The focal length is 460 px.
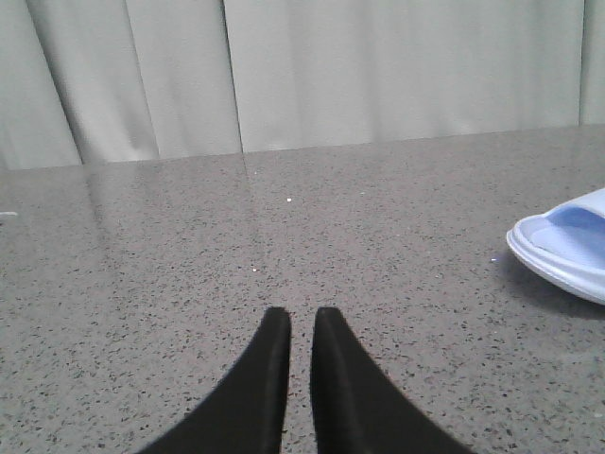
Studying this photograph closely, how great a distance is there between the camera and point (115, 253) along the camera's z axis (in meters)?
0.390

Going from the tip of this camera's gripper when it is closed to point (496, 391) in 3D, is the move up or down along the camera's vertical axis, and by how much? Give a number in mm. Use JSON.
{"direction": "down", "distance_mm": 49}

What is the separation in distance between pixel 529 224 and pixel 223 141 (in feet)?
1.460

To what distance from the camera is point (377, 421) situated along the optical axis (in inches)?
2.72

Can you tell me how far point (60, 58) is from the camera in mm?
636

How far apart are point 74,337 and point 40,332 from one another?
2.8cm

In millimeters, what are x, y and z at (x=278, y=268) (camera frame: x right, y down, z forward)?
(-18, 43, 337)

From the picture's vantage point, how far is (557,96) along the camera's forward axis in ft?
1.926

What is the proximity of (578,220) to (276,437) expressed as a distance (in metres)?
0.288

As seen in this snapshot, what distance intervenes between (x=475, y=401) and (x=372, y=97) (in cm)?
46.6

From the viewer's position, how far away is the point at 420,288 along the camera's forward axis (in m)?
0.295

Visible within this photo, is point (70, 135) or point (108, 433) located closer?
point (108, 433)

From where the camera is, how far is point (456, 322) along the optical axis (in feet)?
0.856

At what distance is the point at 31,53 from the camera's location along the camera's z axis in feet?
2.072

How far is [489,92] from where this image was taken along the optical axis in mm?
594

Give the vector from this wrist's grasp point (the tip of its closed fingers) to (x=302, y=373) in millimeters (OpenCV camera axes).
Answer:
(0, 50, 120)

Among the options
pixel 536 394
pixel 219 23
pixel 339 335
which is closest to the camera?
pixel 339 335

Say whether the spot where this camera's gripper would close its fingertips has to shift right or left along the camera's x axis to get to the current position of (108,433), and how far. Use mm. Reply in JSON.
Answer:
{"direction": "left", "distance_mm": 88}

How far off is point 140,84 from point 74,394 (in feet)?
1.580

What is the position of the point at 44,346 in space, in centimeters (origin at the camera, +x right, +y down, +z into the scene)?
(-15.4, 8.2, 28.1)

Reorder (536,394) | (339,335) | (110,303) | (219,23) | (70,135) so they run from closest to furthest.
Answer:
(339,335) → (536,394) → (110,303) → (219,23) → (70,135)

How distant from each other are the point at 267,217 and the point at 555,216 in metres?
0.232

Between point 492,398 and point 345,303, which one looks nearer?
point 492,398

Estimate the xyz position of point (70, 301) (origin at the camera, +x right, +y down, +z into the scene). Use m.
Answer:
(-0.161, 0.064, 0.326)

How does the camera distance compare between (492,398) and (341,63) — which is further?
(341,63)

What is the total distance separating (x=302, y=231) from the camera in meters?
0.392

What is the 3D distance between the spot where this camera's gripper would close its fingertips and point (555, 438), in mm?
136
